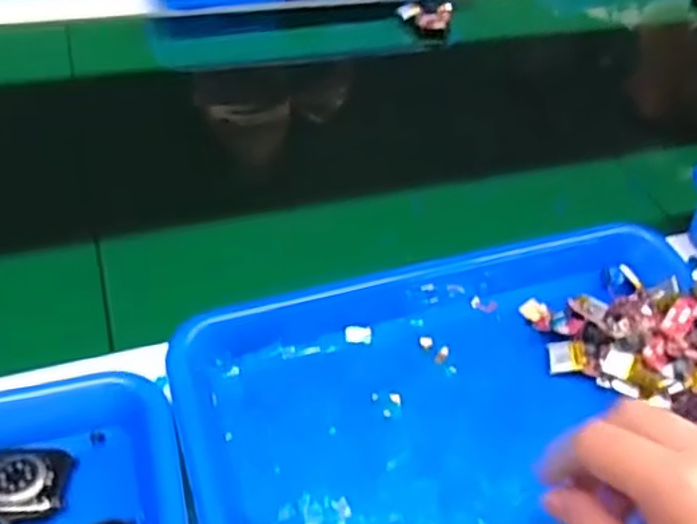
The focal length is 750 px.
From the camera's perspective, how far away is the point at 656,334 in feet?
1.448

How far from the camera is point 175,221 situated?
1148 millimetres

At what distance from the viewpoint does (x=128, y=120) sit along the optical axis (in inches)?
42.62

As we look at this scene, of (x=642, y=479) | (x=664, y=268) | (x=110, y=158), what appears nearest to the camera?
(x=642, y=479)

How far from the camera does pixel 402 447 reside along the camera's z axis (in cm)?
40.3

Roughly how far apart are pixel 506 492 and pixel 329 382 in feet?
0.369

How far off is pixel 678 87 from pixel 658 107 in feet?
0.266

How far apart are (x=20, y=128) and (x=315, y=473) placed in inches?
32.31

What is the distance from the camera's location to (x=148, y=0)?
2.278 feet

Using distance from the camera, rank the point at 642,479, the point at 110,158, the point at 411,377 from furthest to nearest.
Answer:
the point at 110,158
the point at 411,377
the point at 642,479

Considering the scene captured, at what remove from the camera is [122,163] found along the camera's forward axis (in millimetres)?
1091

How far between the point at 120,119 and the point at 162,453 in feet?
2.611

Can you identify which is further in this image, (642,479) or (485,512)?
(485,512)

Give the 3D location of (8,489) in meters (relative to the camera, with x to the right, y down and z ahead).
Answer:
(-0.155, 0.104, 0.365)

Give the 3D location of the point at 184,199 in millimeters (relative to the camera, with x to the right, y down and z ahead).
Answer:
(-246, -95, 1154)

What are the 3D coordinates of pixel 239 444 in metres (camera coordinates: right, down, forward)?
(-0.055, 0.093, 0.397)

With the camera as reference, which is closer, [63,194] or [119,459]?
[119,459]

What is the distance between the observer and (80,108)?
1.042 m

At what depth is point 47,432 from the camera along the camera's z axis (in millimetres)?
398

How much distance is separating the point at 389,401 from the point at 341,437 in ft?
0.115

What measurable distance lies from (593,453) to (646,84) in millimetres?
1324

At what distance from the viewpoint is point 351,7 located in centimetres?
73.4

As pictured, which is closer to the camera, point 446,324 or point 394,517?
point 394,517
